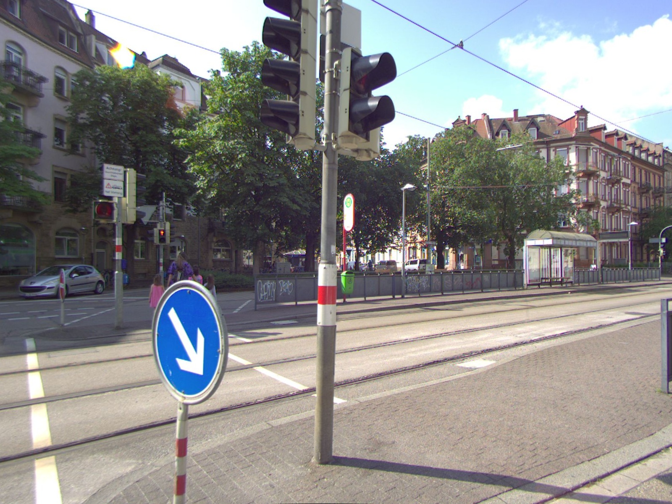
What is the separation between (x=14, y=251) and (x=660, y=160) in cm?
8567

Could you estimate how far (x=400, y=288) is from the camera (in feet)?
51.1

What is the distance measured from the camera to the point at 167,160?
32.6 meters

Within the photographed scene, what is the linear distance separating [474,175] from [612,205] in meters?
32.9

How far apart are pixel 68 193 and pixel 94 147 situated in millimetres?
3458

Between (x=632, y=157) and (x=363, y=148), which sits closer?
(x=363, y=148)

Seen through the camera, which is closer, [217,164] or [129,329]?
[129,329]

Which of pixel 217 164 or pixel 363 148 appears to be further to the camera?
pixel 217 164

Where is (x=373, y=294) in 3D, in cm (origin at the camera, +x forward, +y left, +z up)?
(1506, -135, -150)

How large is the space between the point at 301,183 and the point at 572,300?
15.3 metres

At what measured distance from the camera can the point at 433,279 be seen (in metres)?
17.0

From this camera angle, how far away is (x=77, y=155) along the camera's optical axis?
28.8 meters

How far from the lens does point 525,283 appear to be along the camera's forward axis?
22564mm

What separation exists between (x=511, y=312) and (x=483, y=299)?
12.2ft

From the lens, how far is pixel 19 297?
16.0 metres

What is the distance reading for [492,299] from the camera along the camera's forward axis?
15.2 m

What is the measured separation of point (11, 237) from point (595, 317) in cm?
3225

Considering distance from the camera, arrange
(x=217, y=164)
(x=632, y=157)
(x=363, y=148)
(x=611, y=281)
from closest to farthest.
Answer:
1. (x=363, y=148)
2. (x=217, y=164)
3. (x=611, y=281)
4. (x=632, y=157)

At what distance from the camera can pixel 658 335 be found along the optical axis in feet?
15.0

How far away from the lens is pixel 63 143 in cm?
2801

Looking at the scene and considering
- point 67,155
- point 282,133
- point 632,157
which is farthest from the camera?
point 632,157

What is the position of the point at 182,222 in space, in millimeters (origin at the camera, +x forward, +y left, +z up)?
(37835, 14130, 2635)

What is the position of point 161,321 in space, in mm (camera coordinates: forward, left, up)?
(8955, 3835, -1472)
